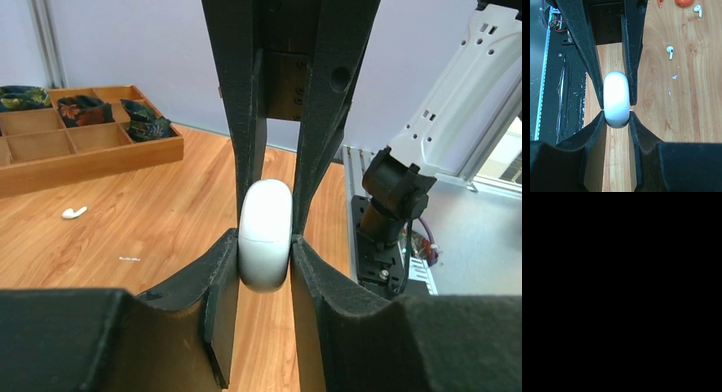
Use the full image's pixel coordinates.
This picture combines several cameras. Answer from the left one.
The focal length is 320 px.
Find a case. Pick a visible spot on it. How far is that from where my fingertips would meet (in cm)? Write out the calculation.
Where the fingertips would meet: at (264, 238), depth ~ 14.9 cm
Case: at (265, 234), depth ~ 11.8 cm
Forward = object depth - fingertip depth = 11.8 - 14.9 = -3.1 cm
Right of the fingertips ~ 0.1 cm
Down from the fingertips ~ -0.5 cm
Straight-line distance = sqrt(forward**2 + right**2 + down**2) = sqrt((-3.1)**2 + 0.1**2 + (-0.5)**2) = 3.1 cm
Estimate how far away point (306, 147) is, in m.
0.14
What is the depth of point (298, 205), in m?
0.15
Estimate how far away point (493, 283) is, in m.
0.49
